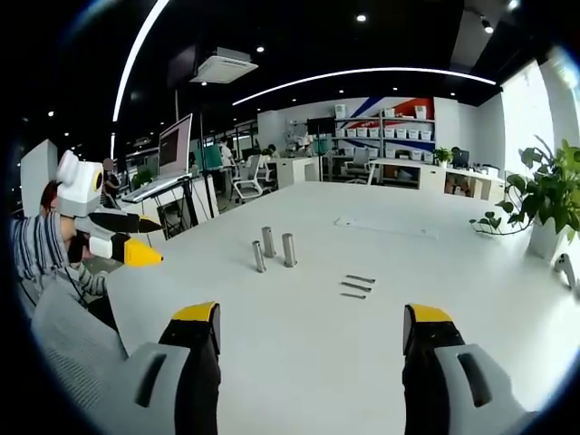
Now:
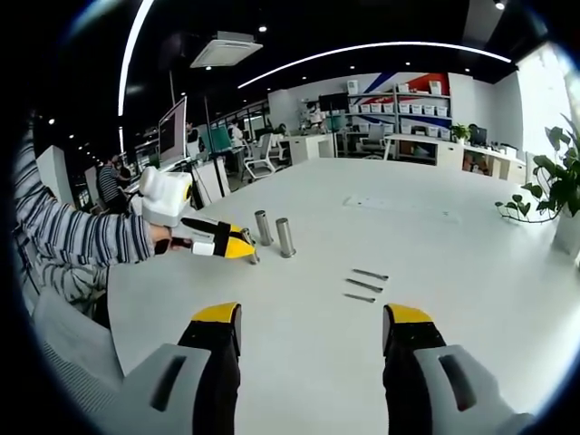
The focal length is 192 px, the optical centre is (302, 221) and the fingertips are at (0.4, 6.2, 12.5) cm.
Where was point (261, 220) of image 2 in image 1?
[267, 235]
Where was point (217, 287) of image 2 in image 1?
[228, 291]
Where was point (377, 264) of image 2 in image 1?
[368, 271]
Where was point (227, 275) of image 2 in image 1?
[237, 281]
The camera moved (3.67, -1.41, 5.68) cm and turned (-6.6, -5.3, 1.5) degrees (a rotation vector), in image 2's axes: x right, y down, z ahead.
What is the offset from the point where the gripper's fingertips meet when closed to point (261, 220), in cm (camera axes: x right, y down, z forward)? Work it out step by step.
In image 1: (267, 235)
Lens distortion: small
Corrected for the turn = (267, 235) rotated by (6.6, 5.3, -1.5) degrees = (285, 213)
Disparity in x = 285 − 261 = 24 px
Pixels from centre = 285 − 302 = -17 px
Depth = (focal length × move right − pixels from centre × move ahead) ÷ disparity = (192 × 3.67 − (-17) × 5.68) ÷ 24 = (704.64 − (-96.56)) ÷ 24 = 801.2 ÷ 24 = 33.4 cm
Right of the camera = (x − centre x) × depth ÷ focal length = (261 − 302) × 33.4 ÷ 192 = -7.1 cm
Down from the camera = (y − centre y) × depth ÷ focal length = (220 − 221) × 33.4 ÷ 192 = -0.2 cm
Offset = (right, down, depth) − fingertips = (-7.1, -0.2, 33.4) − (0.4, 6.2, 12.5) = (-7.5, -6.4, 20.9) cm
Between the fingers? no
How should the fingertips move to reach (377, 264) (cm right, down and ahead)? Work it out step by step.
In image 1: (368, 271)
Lens distortion: too large to triangulate
Estimated depth ≈ 27.0 cm
Right of the camera ≈ 11.4 cm
Down from the camera ≈ 6.5 cm
Offset = (right, down, depth) − fingertips = (11.4, 6.5, 27.0) − (0.4, 6.2, 12.5) = (11.0, 0.3, 14.5) cm
Between the fingers? no
